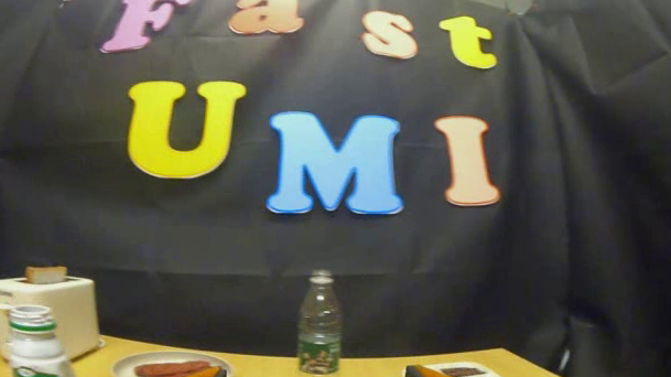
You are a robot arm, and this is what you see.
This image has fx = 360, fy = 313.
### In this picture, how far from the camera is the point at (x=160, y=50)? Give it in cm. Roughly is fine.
93 centimetres.

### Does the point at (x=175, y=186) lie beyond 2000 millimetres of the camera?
No.

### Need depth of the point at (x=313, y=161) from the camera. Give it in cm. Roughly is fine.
91 centimetres.

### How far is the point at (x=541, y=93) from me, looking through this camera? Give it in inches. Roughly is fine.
40 inches.

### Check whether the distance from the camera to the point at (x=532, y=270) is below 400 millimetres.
No.

